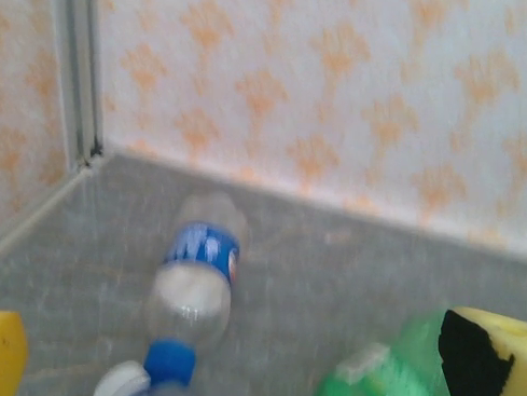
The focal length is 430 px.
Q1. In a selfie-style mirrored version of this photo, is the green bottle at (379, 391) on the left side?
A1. Yes

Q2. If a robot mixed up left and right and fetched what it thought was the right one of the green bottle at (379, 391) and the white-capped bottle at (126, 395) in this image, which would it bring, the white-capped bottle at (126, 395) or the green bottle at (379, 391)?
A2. The white-capped bottle

